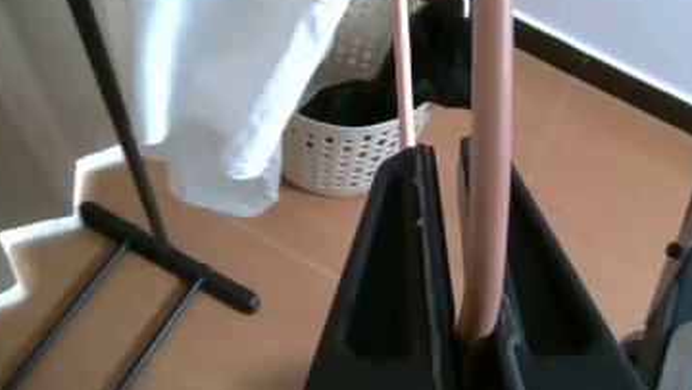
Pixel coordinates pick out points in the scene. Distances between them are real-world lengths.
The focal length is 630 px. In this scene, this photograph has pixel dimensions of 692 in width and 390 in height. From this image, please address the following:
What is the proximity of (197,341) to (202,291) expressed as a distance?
99 mm

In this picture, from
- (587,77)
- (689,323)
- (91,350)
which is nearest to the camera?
(689,323)

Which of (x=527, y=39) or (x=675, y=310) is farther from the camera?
(x=527, y=39)

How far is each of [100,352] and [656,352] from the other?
1.055m

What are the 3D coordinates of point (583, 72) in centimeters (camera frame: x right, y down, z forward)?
(63.4, -32.7, 160.3)

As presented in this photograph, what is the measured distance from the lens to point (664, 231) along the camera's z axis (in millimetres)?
1388

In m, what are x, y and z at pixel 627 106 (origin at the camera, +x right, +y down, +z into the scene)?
(0.746, -0.233, 1.580)

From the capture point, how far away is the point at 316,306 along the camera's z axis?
1250 mm

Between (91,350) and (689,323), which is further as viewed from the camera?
(91,350)

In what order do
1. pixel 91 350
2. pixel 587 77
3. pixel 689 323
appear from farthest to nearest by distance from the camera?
1. pixel 587 77
2. pixel 91 350
3. pixel 689 323

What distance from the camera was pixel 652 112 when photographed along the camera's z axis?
1570 millimetres

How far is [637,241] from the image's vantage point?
4.514 feet

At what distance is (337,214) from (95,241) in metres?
0.490

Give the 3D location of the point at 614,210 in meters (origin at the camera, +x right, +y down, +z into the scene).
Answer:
(0.635, 0.037, 1.414)

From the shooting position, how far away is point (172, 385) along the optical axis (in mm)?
1155

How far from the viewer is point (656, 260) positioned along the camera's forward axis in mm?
1350

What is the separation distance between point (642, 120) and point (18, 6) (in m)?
1.400

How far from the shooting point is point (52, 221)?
1207mm

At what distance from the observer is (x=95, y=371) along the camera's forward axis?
115.5 cm

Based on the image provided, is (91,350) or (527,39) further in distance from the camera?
(527,39)

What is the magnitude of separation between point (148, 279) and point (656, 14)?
127.0 cm

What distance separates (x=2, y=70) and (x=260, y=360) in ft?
2.138

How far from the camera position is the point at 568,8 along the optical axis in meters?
1.531
